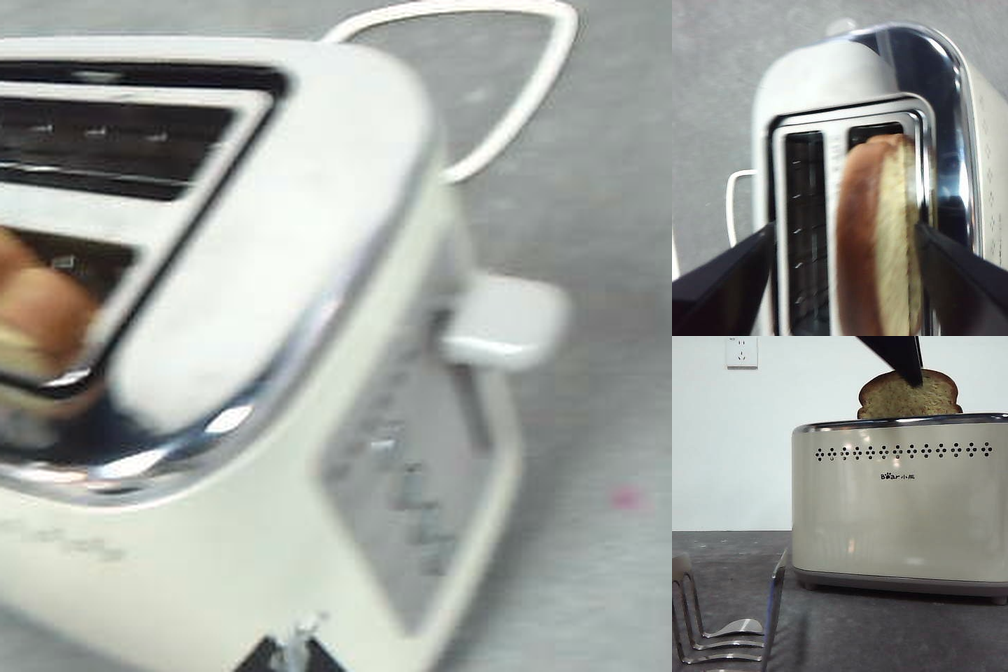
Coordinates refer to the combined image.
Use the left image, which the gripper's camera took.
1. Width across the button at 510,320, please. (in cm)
roughly 3.0 cm
